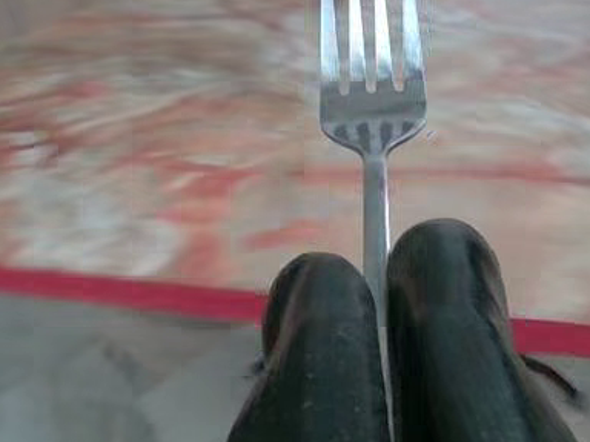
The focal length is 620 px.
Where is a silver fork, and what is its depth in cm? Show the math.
Position in the image: (367, 118)
Edge pixels: (329, 138), (412, 138)
Span in the image = 412 - 329 = 83 px
Real span ≈ 1.9 cm
Depth = focal length · real span / span in the image = 620 · 1.9 / 83 = 14.2 cm
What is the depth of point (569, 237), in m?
0.332
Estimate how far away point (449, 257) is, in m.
0.091
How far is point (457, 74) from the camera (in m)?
0.574
